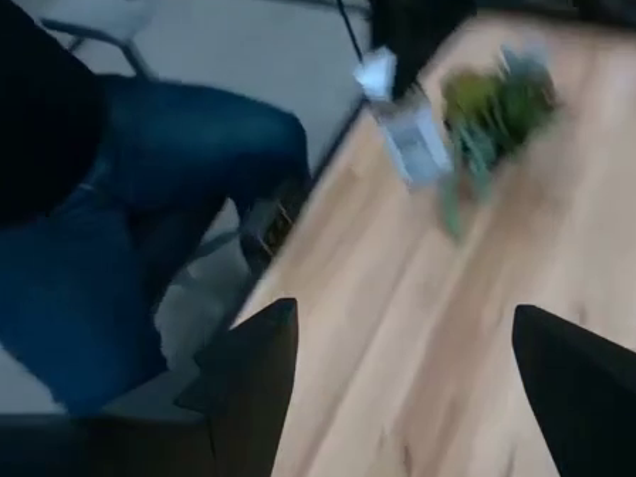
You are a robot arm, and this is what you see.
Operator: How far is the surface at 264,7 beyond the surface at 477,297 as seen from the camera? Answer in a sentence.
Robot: The difference in camera distance, the surface at 264,7 minus the surface at 477,297, is 152.6 cm.
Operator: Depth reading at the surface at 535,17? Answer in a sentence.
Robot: The range from the camera to the surface at 535,17 is 58.9 cm.
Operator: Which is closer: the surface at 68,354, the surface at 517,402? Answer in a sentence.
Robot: The surface at 68,354 and the surface at 517,402 differ in depth, and the closer of them is the surface at 517,402.
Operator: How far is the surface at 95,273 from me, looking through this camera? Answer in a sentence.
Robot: From the lens, the surface at 95,273 is about 79.1 cm away.
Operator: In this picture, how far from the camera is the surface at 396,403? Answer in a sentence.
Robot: The surface at 396,403 has a depth from the camera of 40.9 cm.
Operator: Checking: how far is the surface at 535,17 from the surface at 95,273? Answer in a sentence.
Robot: Taking depth into account, the surface at 535,17 and the surface at 95,273 are 77.0 cm apart.
